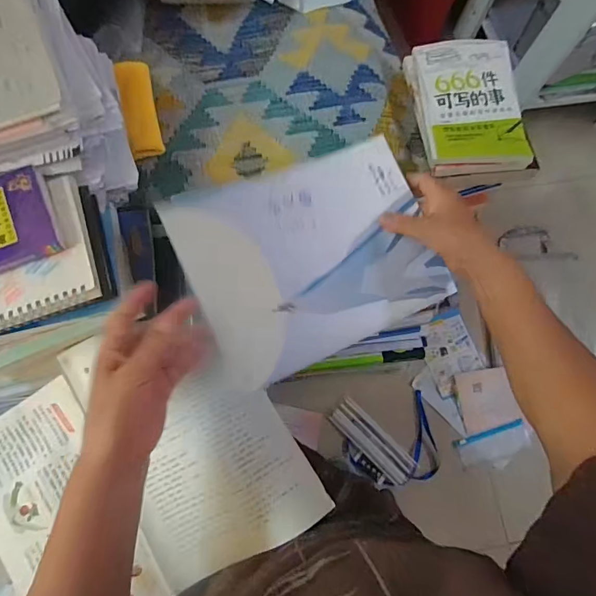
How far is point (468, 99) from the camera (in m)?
0.564
